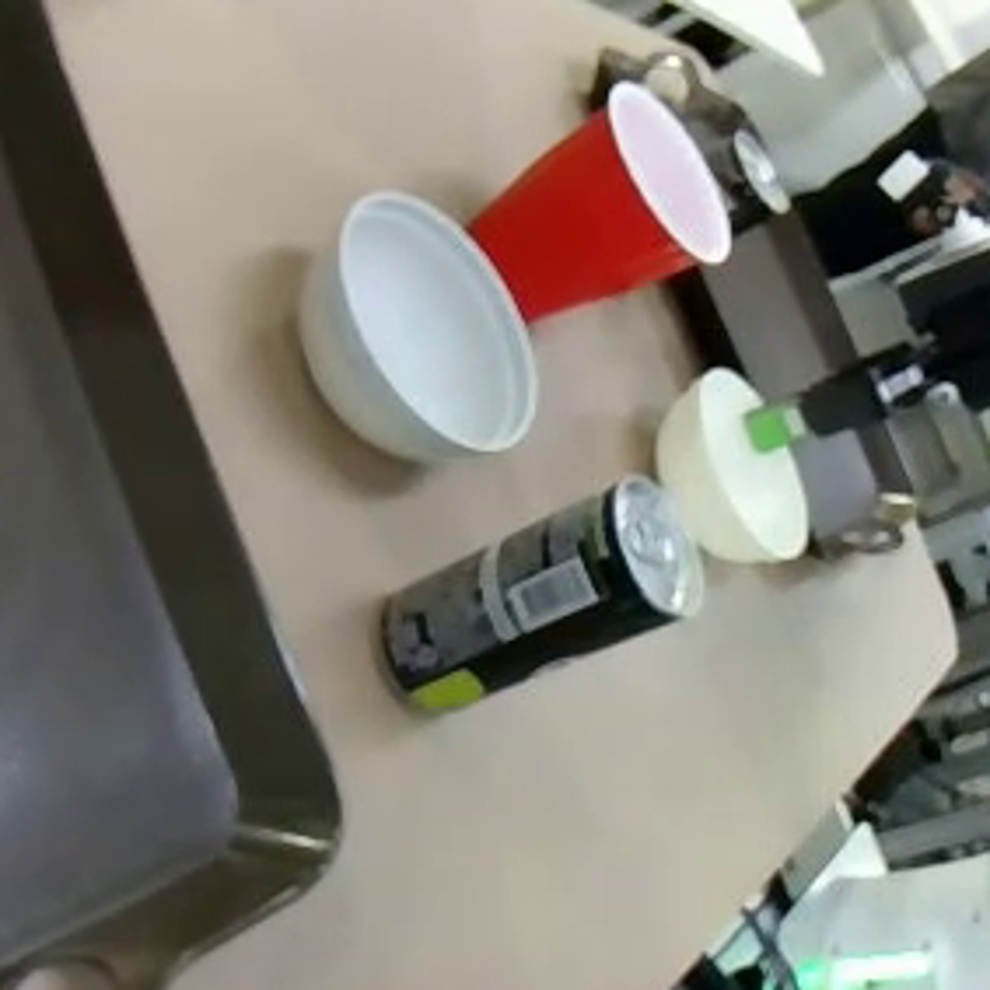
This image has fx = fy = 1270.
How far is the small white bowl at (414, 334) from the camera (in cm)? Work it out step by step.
True size: about 10.8 cm
Opposite edges: (339, 239), (496, 449)
Apparent size = sqrt((496 - 339)^2 + (449 - 239)^2) = 262 px
Depth = focal length * true size / apparent size = 1270 * 10.8 / 262 = 52.4 cm
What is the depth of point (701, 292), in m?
0.85
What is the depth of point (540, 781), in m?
0.55
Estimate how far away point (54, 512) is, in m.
0.39
